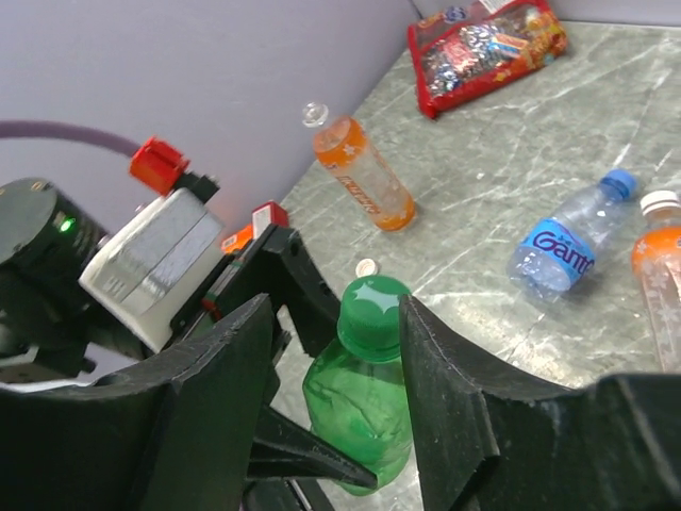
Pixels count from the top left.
[request] from the fingertips, is the bottle located at column 344, row 149 under 0.5 metres away
(a) No (b) Yes
[reply] (b) Yes
[request] What is the separation between the fingertips and the blue cap located at column 618, row 178?
(a) 0.413 metres (b) 0.792 metres
[reply] (a) 0.413 metres
[request] how much distance between gripper fingers and the white cap located at column 658, row 199
(a) 0.252 metres (b) 0.386 metres
[reply] (b) 0.386 metres
[request] Left or right: where is the blue label located at column 549, row 238 relative to the jaws?
(a) right (b) left
[reply] (a) right
[request] Along the viewing direction, how far away is the blue label located at column 549, row 238?
(a) 0.698 metres (b) 0.403 metres
[reply] (b) 0.403 metres
